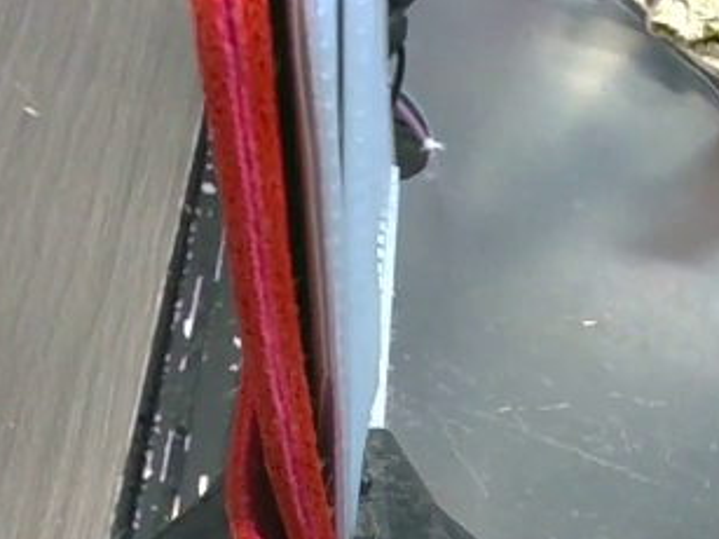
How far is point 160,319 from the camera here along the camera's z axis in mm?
546

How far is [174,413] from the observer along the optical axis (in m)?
0.520

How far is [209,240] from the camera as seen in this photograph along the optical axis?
0.587 meters

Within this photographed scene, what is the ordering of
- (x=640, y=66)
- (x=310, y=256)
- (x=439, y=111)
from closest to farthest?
(x=310, y=256), (x=439, y=111), (x=640, y=66)

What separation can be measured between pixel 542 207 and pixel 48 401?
14.96 inches

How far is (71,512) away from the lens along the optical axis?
18.54 inches

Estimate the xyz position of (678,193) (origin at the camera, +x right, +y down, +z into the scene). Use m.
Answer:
(0.248, -0.059, 0.800)

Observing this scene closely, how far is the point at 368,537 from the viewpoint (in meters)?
0.098

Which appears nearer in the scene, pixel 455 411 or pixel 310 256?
pixel 310 256

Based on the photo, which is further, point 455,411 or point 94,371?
point 455,411

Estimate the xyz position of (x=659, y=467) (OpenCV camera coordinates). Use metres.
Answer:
(0.190, 0.126, 0.641)

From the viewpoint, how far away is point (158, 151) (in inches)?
23.75

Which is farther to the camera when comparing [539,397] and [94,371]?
[539,397]

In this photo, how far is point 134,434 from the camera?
19.89 inches

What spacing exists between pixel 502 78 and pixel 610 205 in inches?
4.98

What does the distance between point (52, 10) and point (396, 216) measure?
9.81 inches

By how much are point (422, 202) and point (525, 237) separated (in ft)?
0.260

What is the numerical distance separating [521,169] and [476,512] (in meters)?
0.272

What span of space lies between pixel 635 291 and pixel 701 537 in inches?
7.00

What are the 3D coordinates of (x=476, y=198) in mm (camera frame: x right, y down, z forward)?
(80, -48, 698)

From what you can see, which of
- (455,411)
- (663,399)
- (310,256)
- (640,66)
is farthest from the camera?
(640,66)

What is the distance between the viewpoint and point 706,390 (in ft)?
2.292

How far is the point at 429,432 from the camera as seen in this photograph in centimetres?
57.9
